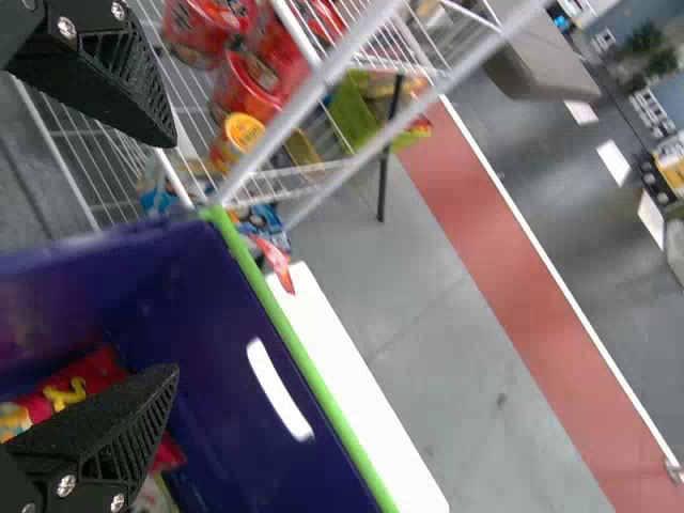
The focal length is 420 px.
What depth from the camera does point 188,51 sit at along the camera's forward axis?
652 mm

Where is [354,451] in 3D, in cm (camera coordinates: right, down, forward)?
(0.7, 18.4, 38.9)

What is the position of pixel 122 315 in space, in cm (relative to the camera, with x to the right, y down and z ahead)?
(-26.4, 7.3, 49.3)

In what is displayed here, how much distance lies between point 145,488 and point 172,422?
0.076 meters

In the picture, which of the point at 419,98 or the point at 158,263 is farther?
the point at 419,98

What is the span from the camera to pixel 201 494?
1.768 ft

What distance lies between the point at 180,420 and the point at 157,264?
225mm

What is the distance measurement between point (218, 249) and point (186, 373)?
177 mm

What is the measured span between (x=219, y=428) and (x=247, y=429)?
48 mm

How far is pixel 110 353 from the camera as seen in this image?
53.9 centimetres

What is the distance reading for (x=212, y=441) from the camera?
1.630 ft

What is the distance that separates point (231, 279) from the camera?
405 millimetres

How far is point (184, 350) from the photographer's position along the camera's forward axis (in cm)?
47.5

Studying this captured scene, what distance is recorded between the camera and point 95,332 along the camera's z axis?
0.476m

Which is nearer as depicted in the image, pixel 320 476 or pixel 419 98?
pixel 320 476

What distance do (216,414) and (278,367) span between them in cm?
13.3

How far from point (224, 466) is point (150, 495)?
9.2 centimetres

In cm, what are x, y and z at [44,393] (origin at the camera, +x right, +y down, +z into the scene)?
(-32.9, 15.3, 45.4)

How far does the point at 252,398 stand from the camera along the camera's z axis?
0.436 m

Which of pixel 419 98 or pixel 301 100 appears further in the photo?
pixel 419 98

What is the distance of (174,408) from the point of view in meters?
0.520
